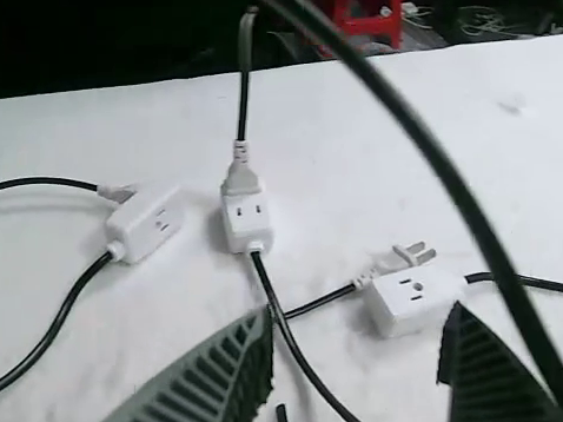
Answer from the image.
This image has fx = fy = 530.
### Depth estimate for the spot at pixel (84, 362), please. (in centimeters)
27.1 centimeters

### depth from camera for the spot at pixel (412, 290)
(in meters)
0.280 meters

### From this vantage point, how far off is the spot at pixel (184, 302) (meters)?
0.298 meters

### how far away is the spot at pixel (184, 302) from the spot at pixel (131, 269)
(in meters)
0.042 meters

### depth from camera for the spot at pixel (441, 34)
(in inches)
78.3 inches

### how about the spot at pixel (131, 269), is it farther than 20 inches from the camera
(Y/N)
N

